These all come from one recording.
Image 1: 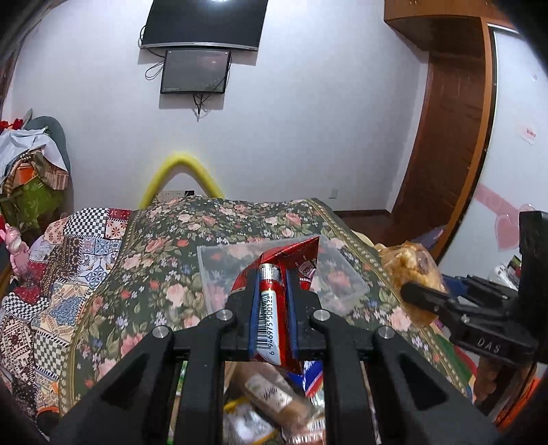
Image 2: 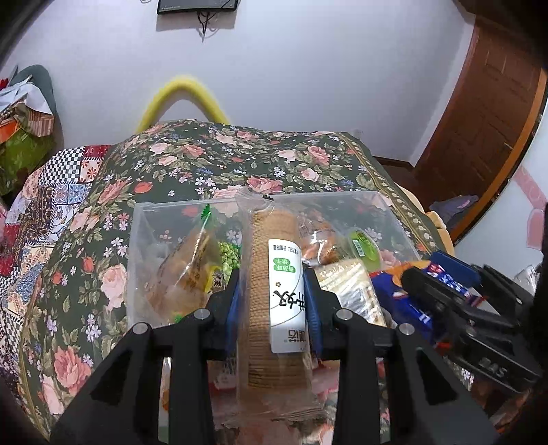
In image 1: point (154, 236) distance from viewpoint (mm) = 486
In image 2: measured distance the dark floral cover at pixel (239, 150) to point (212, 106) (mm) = 843
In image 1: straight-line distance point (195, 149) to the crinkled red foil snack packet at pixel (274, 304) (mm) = 1381
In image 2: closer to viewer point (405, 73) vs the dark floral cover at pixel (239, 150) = dark floral cover at pixel (239, 150)
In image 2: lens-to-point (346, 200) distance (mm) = 217
